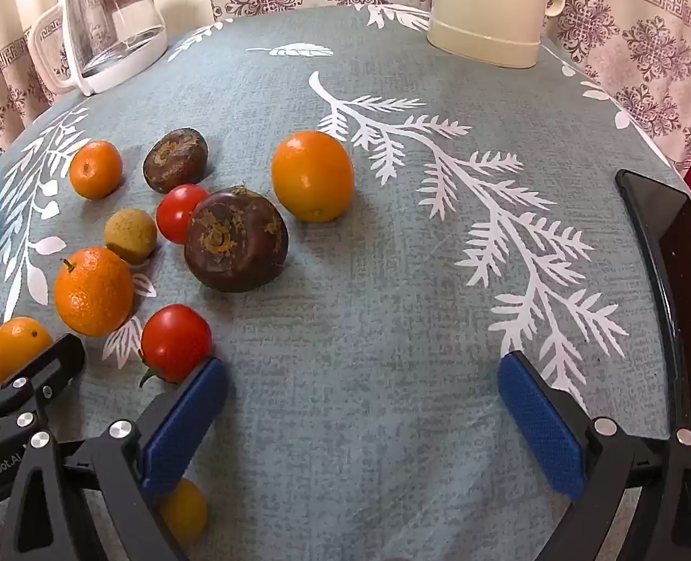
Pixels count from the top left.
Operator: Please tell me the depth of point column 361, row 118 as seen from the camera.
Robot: 19.3 centimetres
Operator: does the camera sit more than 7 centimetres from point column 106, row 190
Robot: Yes
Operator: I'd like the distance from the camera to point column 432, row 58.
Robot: 25.2 centimetres
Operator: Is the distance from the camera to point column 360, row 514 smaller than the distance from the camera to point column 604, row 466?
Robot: No
